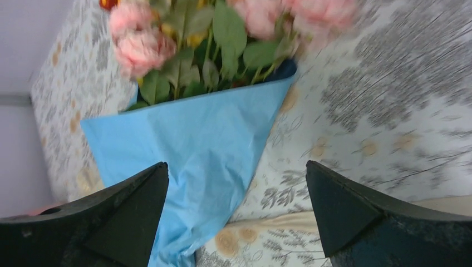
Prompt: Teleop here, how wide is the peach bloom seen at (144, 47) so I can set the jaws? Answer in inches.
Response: 1.6 inches

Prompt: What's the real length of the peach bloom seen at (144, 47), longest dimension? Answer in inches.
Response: 2.5 inches

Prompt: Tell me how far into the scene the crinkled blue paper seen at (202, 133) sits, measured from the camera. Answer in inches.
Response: 10.2 inches

